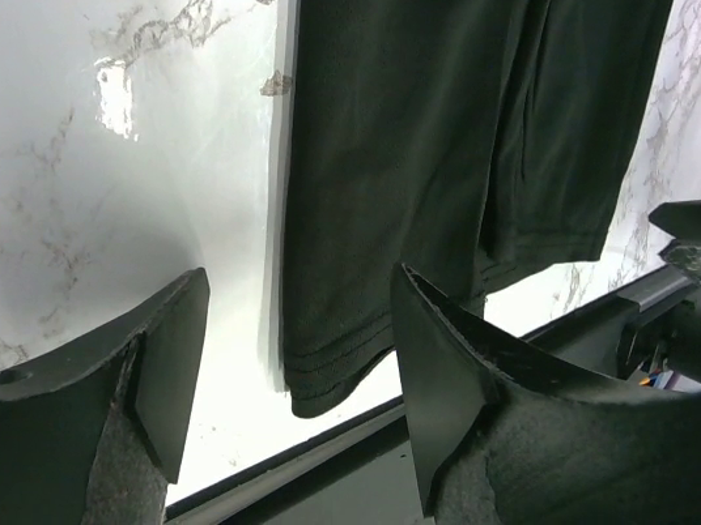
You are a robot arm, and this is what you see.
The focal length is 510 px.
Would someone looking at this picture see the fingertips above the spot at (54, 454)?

Yes.

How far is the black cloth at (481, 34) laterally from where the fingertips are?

About 6.7 cm right, I think.

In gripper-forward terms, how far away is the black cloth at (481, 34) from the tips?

Looks like 8.8 cm.

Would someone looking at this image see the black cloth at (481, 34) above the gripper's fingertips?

Yes.

